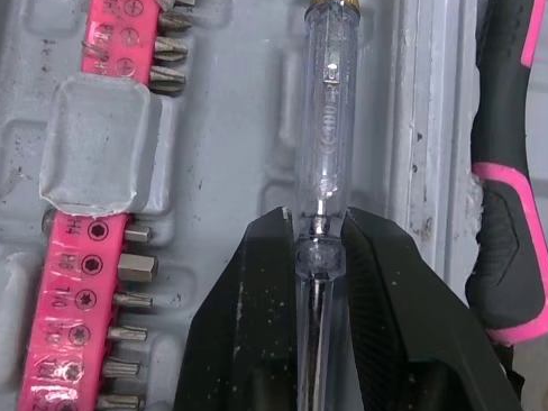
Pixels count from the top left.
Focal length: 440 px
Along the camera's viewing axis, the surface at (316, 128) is 10.2 centimeters out.
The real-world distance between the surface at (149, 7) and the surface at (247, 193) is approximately 5.1 centimeters.
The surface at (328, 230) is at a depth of 9.9 centimeters.
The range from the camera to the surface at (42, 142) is 11.0 centimeters.
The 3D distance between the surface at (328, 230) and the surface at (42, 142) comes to 7.4 centimeters.
